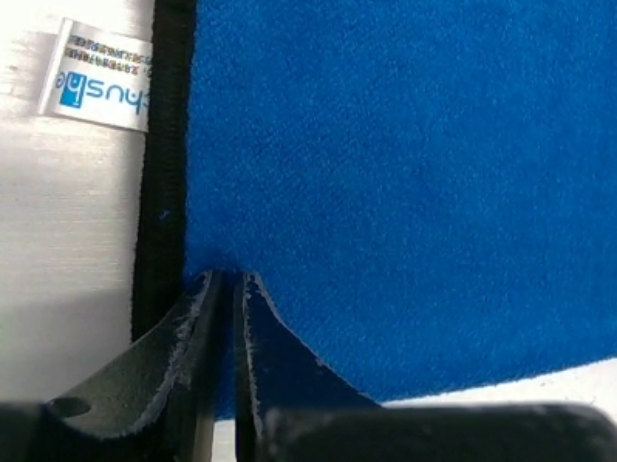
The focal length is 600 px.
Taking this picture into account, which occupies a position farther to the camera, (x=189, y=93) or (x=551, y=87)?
(x=551, y=87)

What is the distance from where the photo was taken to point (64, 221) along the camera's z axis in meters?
0.13

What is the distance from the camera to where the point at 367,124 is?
0.539ft

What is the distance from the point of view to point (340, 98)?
159 mm

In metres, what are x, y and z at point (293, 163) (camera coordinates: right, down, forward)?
(-0.004, -0.018, 0.155)

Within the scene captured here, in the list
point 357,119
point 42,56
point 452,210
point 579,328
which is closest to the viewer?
point 42,56

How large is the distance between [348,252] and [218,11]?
0.07 m

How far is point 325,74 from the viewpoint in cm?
15.6

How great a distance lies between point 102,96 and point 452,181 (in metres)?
0.10

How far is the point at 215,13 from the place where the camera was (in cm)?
14.0

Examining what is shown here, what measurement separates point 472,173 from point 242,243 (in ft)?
0.25

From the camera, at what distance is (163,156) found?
138 millimetres

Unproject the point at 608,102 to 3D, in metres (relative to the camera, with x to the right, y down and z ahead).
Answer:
(0.102, -0.044, 0.209)

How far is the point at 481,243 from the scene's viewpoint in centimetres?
19.0

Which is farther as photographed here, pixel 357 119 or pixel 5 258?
pixel 357 119

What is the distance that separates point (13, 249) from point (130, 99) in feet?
0.14

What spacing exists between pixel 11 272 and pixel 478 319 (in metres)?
0.14

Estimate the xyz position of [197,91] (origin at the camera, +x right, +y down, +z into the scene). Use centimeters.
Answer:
(-2.7, -3.3, 14.1)

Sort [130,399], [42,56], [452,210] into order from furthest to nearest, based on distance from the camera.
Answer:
[452,210] > [42,56] > [130,399]

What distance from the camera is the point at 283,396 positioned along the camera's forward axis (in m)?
0.08

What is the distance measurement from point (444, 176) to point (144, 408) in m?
0.13

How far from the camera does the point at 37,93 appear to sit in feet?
0.42

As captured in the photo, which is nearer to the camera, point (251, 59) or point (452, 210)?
point (251, 59)
